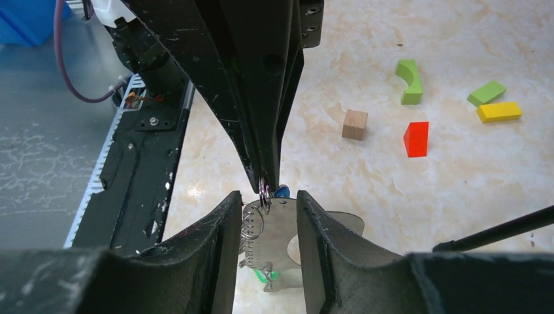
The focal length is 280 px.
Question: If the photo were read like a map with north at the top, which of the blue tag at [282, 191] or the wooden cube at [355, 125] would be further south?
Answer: the blue tag

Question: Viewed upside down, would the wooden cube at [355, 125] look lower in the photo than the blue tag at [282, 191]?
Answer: yes

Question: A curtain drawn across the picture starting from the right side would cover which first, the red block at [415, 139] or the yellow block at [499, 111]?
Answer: the yellow block

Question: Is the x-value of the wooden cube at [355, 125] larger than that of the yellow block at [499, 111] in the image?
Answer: no

